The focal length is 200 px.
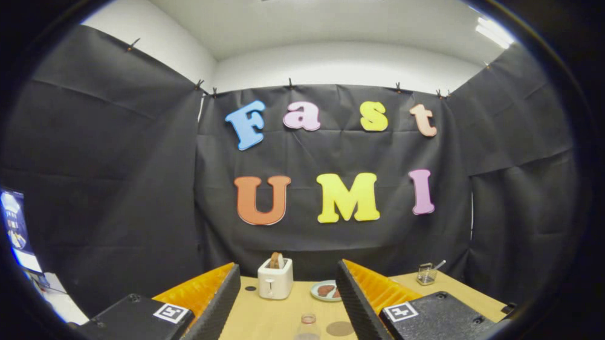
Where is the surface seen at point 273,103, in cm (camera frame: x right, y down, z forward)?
(-18.4, -51.1, 121.8)

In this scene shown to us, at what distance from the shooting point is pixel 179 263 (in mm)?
764

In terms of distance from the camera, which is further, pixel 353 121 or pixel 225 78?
pixel 225 78

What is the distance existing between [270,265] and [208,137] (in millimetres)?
919

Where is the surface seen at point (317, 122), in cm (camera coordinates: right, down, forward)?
(9.2, -33.3, 116.5)

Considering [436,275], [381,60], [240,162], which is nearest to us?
[436,275]

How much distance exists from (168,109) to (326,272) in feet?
4.554

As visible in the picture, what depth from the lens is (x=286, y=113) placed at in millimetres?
1192

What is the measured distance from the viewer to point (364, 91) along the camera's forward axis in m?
1.239

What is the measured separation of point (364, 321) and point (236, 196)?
3.467ft

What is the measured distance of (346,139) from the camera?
3.709 ft

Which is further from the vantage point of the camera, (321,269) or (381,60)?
(381,60)

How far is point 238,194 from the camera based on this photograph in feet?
3.371

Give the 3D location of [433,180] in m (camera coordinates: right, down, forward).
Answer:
(0.824, 0.058, 1.019)

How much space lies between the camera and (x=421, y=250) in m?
0.912

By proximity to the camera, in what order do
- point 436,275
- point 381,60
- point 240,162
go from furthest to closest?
point 381,60
point 240,162
point 436,275

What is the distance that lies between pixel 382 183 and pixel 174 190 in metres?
1.152

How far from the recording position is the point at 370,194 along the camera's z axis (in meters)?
1.030

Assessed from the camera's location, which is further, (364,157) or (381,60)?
(381,60)

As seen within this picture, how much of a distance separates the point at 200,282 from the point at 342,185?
100.0 cm

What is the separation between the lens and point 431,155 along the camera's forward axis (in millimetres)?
1059

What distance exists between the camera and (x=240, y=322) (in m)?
0.439

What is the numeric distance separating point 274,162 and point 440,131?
3.880ft
